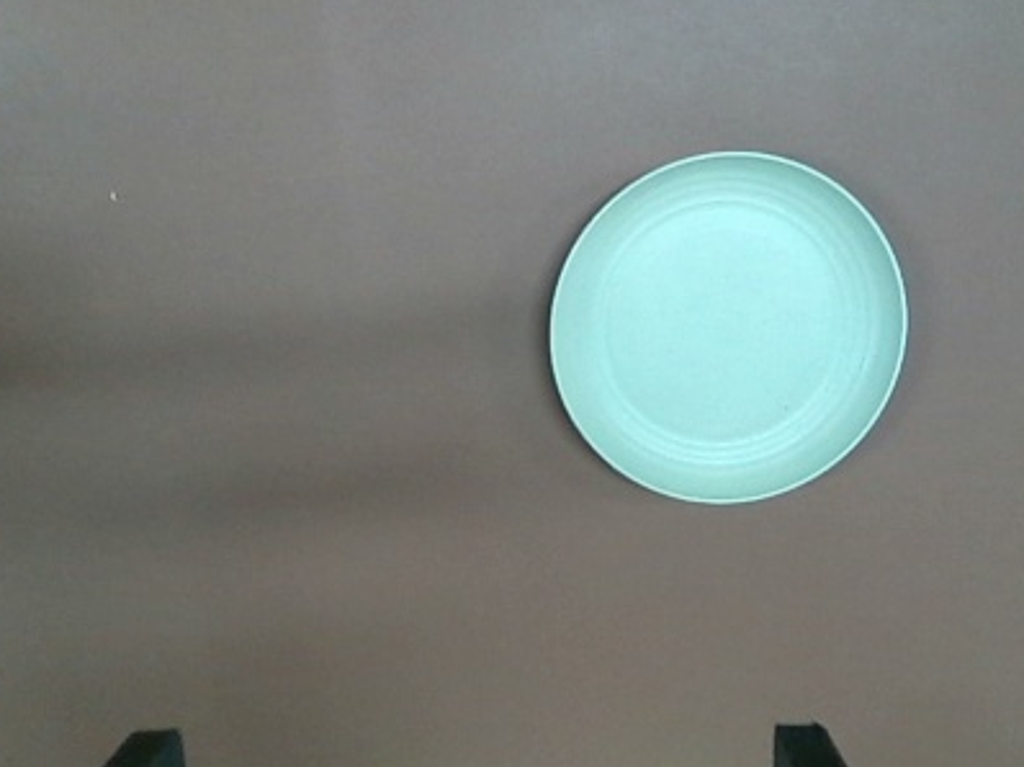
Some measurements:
From this photo, how wide is the plate? (in cm) Roughly is fine. Leave out the unit.
Answer: 22
How far into the scene is the plate, counting from the camera? (in cm) Roughly is fine. Leave out the unit.
Answer: 64
